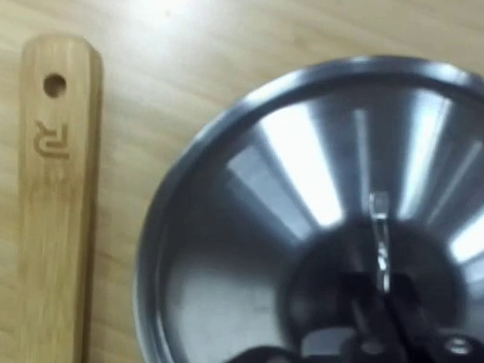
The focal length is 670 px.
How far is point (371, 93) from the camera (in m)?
0.163
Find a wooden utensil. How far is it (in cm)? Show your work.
Position in the image: (61, 60)
Opposite edges: (18, 257), (88, 258)
Apparent size = sqrt((88 - 18)^2 + (258 - 257)^2) = 70 px
Real size ≈ 2.3 cm
Depth = focal length * real size / apparent size = 670 * 2.3 / 70 = 22.0 cm
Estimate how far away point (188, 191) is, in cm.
16.9
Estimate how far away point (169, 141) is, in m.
0.230
